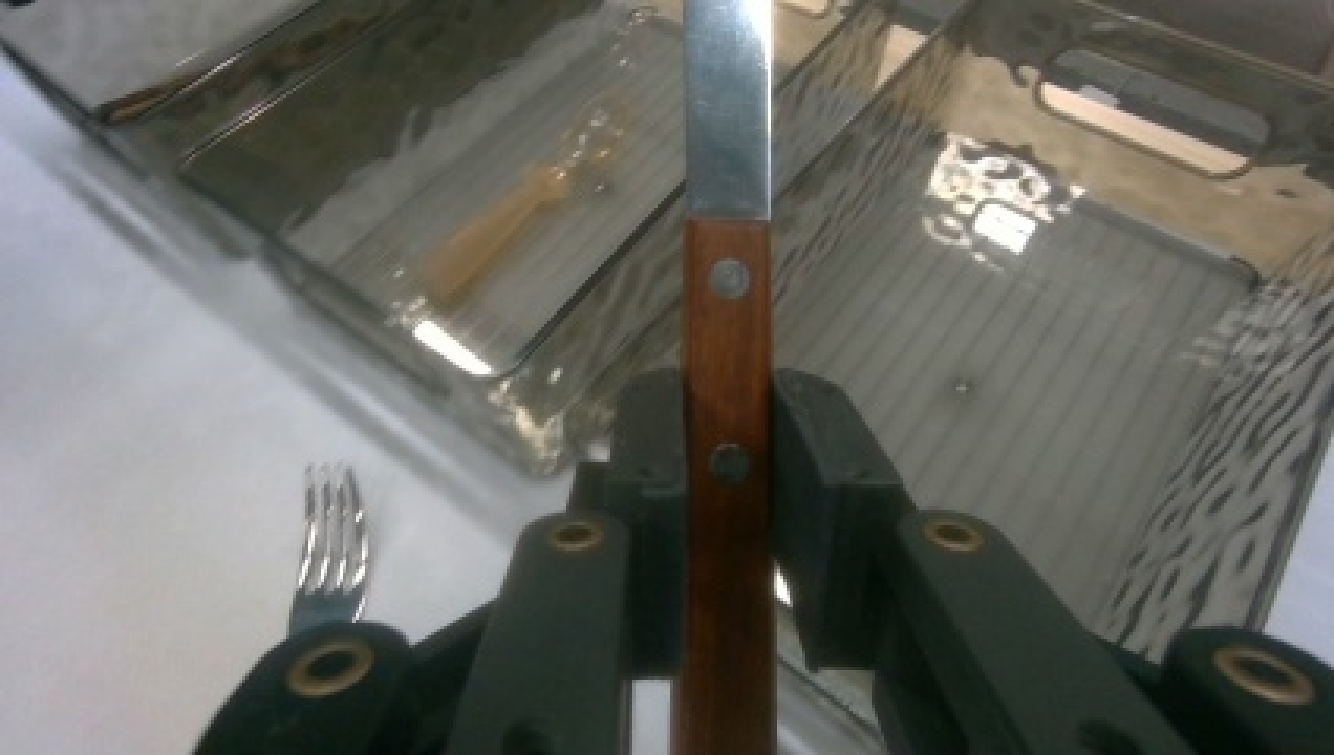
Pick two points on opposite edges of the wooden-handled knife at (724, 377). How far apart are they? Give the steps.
Real span ~ 1.1 cm
Opposite edges: (684, 377), (769, 377)
Span in the image = 769 - 684 = 85 px
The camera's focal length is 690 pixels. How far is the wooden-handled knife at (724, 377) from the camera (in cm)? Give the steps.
Distance = focal length * real span / span in the image = 690 * 1.1 / 85 = 8.9 cm
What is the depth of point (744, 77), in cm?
9.5
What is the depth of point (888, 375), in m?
0.265
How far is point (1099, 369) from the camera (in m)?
0.263
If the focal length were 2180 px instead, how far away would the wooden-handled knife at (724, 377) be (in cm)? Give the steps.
Distance = focal length * real span / span in the image = 2180 * 1.1 / 85 = 28.2 cm
